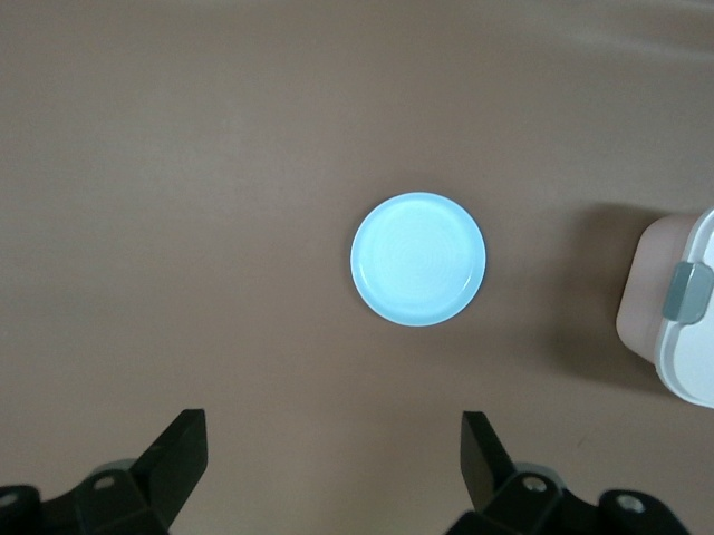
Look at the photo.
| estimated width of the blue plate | 185 millimetres. |
